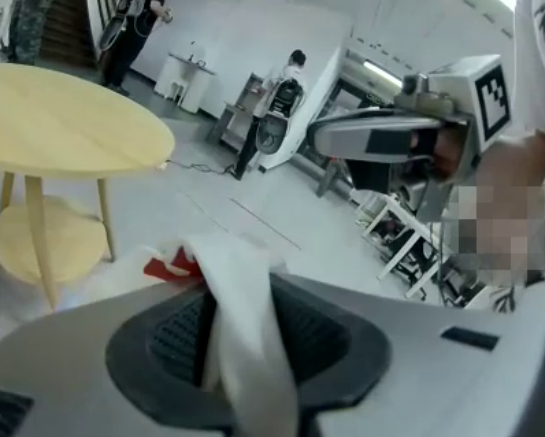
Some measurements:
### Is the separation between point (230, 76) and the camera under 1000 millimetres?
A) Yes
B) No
B) No

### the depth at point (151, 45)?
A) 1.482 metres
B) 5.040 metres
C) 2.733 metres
C) 2.733 metres

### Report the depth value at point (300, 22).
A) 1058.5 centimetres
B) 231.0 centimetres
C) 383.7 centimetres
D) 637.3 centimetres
B) 231.0 centimetres

